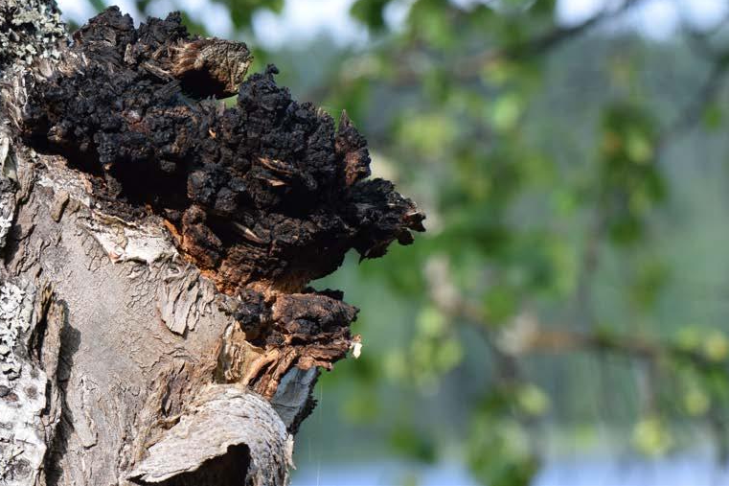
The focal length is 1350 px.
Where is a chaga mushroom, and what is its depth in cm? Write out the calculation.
Pixel: (219, 166)
Opposite edges: (58, 65), (377, 255)
Size in pixels = sqrt((377 - 58)^2 + (255 - 65)^2) = 371 px
Actual size ≈ 20.0 cm
Distance = focal length * actual size / size in pixels = 1350 * 20.0 / 371 = 72.8 cm
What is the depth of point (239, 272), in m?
0.734
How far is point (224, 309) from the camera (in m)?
0.726
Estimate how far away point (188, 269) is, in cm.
72.5
